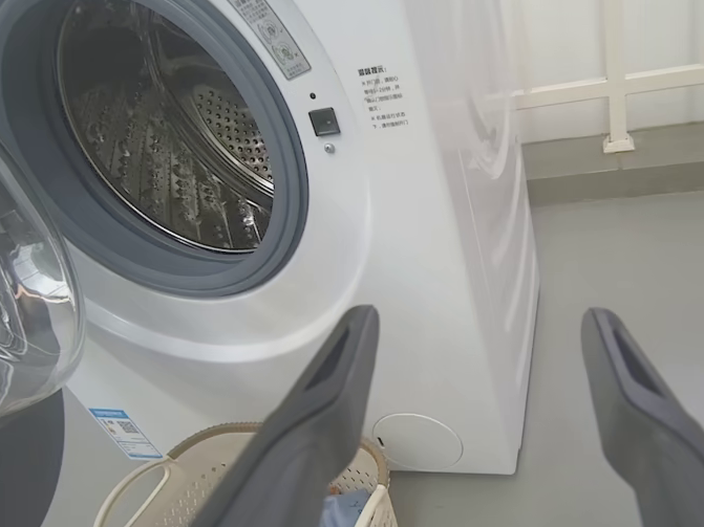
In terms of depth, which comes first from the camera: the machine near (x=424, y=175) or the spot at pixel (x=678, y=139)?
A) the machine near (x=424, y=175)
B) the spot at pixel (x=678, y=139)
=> A
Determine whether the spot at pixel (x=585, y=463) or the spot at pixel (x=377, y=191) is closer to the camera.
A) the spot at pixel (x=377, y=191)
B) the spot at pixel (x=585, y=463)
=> A
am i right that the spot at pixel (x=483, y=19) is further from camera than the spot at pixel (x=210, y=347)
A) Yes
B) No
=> B
